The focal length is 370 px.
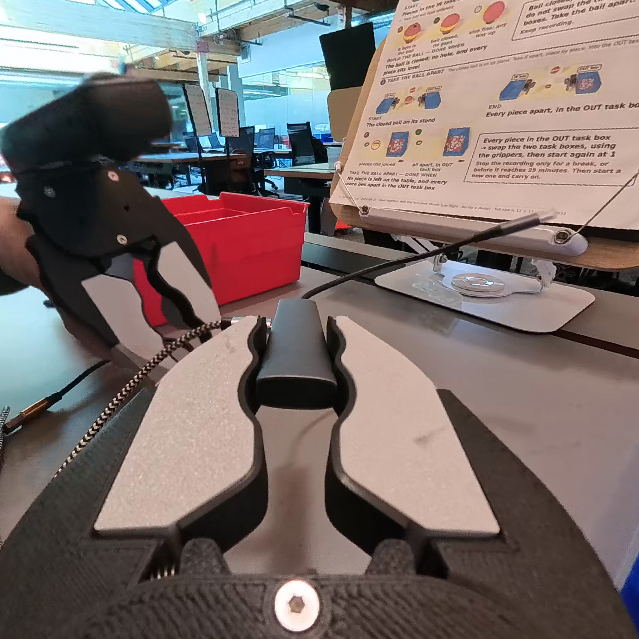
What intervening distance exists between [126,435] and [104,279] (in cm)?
17.4

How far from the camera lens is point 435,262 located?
548 mm

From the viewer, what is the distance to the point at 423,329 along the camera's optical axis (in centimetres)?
39.7

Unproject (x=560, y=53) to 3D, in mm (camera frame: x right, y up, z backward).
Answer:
(204, 226, -354)

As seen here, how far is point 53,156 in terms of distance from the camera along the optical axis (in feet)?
0.614

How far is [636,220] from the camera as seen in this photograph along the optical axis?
29.8 cm

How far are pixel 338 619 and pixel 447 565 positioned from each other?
21 millimetres

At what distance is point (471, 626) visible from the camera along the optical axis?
47 millimetres

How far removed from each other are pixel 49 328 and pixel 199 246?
189mm

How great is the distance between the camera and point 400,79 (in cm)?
44.2

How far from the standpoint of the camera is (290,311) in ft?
0.497

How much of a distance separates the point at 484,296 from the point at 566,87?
0.206m

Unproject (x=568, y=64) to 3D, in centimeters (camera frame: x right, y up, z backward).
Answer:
(20.8, 21.3, -34.9)

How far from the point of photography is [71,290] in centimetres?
20.4

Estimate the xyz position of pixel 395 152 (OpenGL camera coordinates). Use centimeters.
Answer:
(8.0, 18.0, -42.8)

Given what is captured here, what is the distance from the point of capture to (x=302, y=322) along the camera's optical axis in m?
0.140
